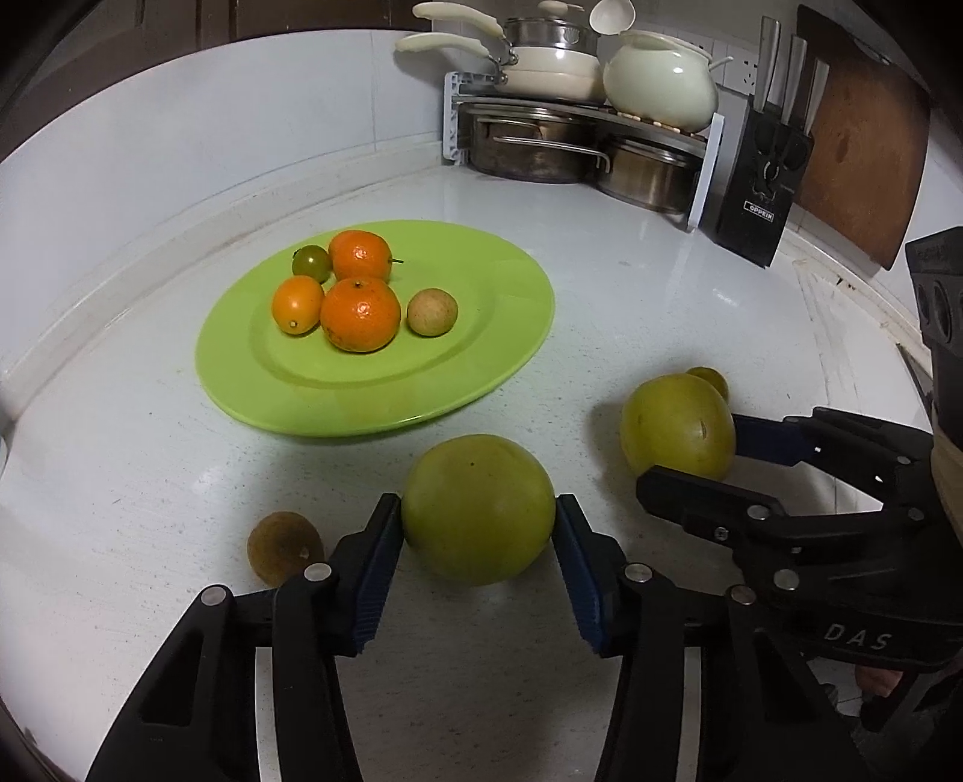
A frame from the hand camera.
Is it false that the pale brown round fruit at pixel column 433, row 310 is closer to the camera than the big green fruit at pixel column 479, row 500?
yes
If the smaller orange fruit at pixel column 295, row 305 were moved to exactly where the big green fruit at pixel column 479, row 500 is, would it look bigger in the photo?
yes
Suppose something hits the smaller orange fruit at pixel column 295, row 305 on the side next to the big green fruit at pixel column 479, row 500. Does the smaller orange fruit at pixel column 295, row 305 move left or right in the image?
left
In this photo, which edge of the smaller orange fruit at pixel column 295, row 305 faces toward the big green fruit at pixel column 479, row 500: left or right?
right
